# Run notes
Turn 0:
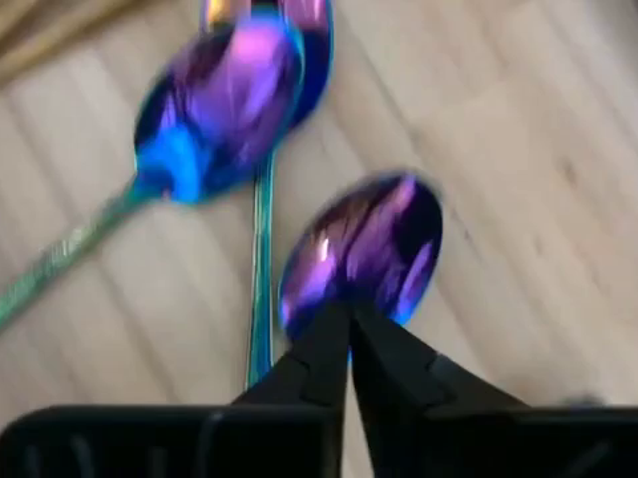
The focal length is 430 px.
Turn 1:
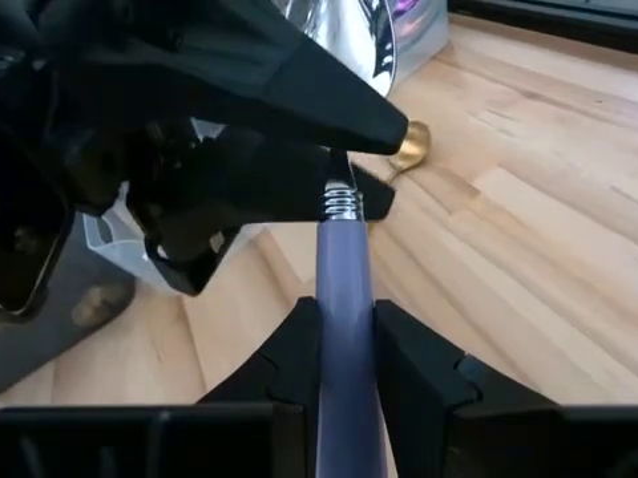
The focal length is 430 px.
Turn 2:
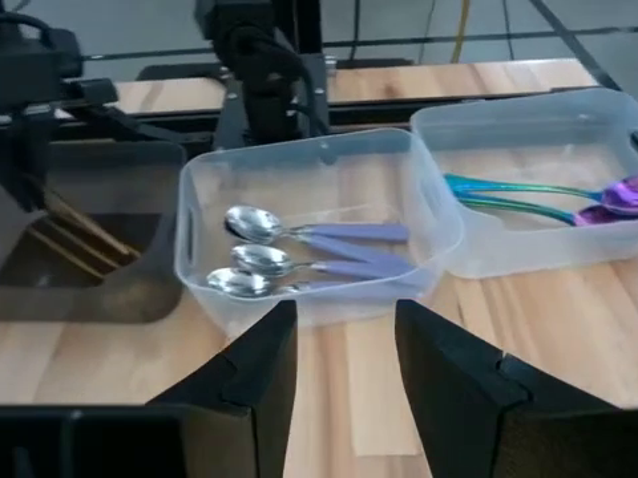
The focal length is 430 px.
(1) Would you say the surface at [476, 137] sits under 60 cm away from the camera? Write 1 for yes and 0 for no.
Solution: 1
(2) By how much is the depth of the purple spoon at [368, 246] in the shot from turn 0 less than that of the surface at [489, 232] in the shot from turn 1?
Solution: 14.5 cm
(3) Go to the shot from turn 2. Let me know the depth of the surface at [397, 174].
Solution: 44.2 cm
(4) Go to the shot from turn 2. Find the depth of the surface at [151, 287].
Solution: 31.1 cm
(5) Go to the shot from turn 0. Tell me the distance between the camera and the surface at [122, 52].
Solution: 14.7 cm
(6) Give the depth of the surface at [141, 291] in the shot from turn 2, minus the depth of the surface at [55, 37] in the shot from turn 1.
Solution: 21.5 cm
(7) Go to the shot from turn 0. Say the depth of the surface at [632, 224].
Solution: 16.2 cm
